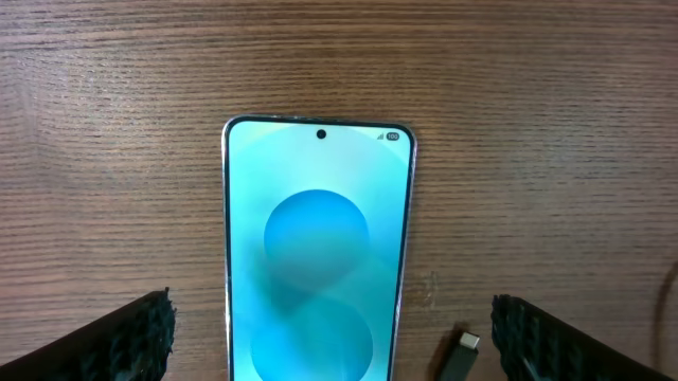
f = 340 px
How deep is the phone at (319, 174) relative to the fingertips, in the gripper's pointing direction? About 4.6 cm, forward only.
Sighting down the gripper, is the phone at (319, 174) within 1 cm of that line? no
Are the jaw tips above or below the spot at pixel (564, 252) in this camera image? The jaw tips appear below the spot at pixel (564, 252) in the camera image.
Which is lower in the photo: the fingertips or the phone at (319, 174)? The fingertips are lower in the photo.
